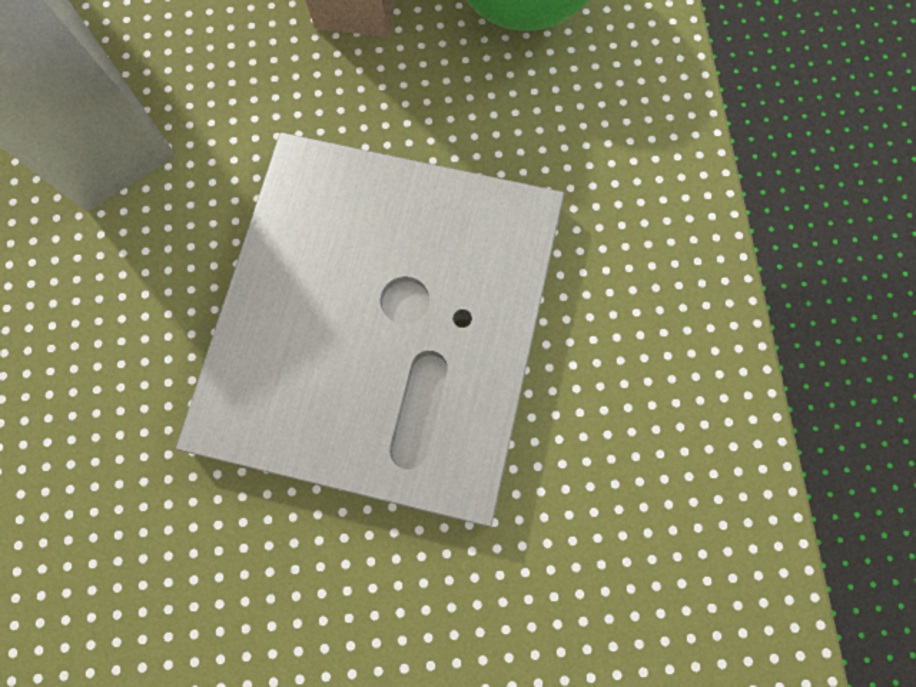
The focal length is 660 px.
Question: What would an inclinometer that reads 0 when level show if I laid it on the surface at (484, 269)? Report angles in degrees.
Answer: 0

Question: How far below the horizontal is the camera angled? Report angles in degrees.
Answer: 77

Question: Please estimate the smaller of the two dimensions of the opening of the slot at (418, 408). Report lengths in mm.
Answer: 13

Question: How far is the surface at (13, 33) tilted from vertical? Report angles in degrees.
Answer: 0

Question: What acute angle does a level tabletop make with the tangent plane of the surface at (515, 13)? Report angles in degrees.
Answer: 84

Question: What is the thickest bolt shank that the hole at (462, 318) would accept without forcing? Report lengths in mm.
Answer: 7

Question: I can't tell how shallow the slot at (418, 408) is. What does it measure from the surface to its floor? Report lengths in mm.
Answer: 9

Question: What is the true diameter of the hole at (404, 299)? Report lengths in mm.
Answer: 18

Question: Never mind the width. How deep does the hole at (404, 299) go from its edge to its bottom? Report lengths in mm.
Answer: 6

